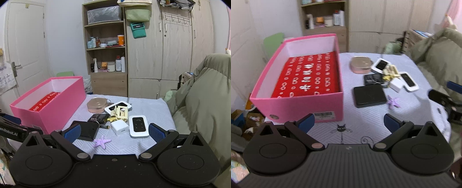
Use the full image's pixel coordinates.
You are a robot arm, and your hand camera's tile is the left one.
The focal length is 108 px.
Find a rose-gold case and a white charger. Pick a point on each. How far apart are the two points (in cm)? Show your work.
Rose-gold case: pixel (97, 107), depth ≈ 40.2 cm
White charger: pixel (119, 127), depth ≈ 31.2 cm
Offset across the image ≈ 9.6 cm
Depth offset = 40.2 - 31.2 = 9.0 cm
Straight-line distance = √(offset across the image² + depth offset²) = √(9.6² + 9.0²) = 13.2 cm
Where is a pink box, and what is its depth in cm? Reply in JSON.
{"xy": [50, 101], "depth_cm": 28.4}
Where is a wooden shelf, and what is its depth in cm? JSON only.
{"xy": [105, 57], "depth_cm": 136.7}
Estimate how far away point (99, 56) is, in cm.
137.0
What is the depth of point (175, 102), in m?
0.50
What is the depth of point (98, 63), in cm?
141.1
